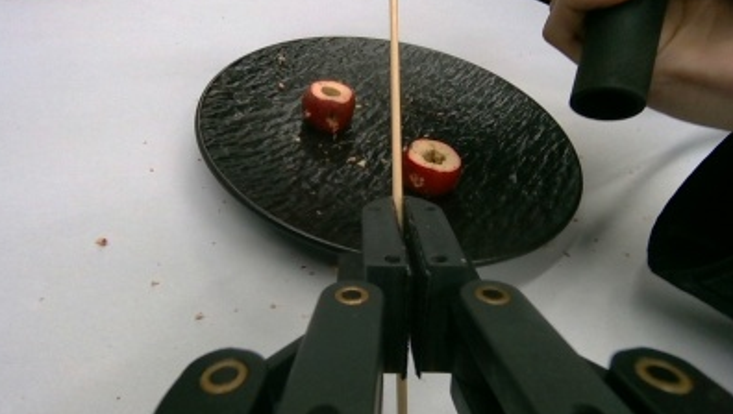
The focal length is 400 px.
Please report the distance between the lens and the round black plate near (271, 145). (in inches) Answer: The depth is 8.1in.
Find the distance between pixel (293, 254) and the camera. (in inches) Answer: Approximately 6.9in.
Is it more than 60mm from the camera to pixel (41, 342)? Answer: yep
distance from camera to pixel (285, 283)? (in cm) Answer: Roughly 16.3cm.
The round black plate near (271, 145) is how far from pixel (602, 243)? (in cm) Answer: They're about 17.9cm apart.
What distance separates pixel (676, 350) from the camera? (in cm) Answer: Close to 16.9cm.
